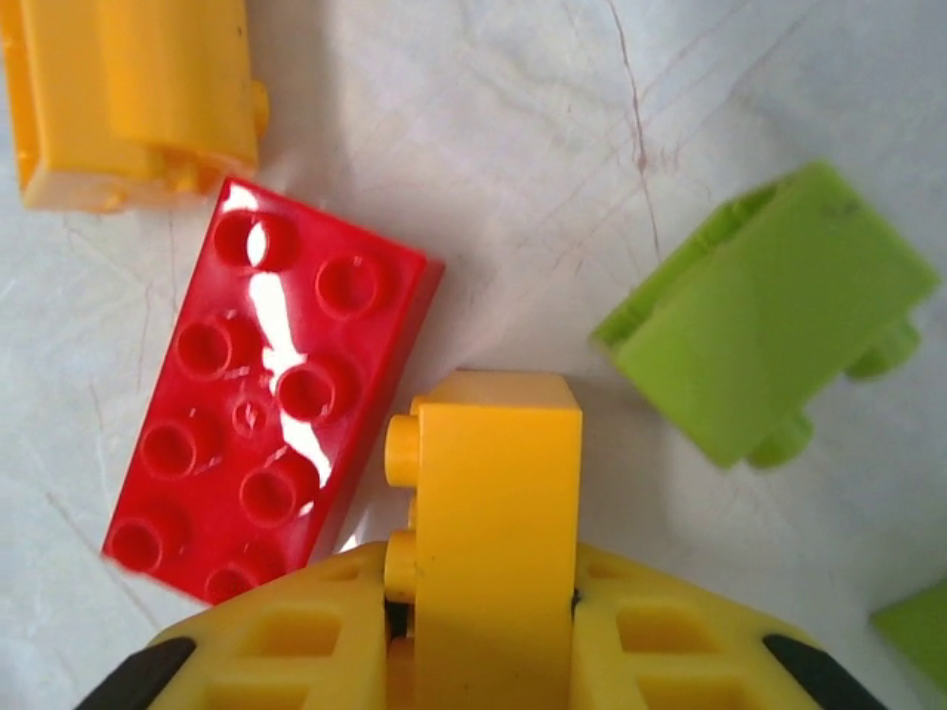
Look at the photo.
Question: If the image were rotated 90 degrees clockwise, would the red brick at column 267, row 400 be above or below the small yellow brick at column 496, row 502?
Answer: above

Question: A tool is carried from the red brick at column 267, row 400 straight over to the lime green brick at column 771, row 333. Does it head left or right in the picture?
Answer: right

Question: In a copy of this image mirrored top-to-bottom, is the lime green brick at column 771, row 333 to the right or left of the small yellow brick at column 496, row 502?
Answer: right

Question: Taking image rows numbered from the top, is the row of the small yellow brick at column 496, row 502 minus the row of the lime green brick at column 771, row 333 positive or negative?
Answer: positive

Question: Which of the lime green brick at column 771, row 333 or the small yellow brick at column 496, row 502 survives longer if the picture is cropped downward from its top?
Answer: the small yellow brick

